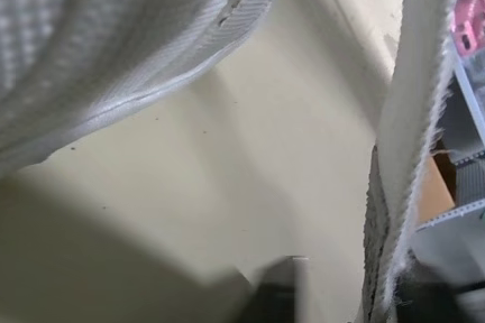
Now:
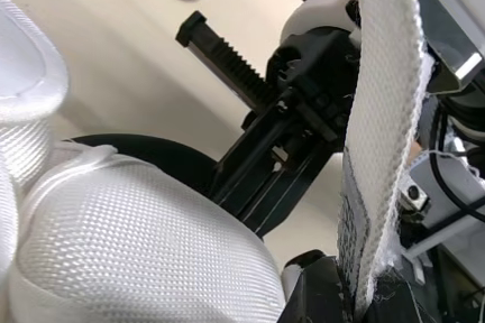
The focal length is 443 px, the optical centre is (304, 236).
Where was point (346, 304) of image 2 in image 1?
on the gripper
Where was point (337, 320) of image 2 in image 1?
on the gripper
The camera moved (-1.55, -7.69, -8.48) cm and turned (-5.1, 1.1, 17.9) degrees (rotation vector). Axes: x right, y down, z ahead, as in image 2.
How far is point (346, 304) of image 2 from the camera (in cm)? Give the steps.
Same point in image 1: it moves with the camera, so can't triangulate
Depth by eye ~ 7.2 cm
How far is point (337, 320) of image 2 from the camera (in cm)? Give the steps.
Same point in image 1: it moves with the camera, so can't triangulate
Depth by eye ~ 6.8 cm
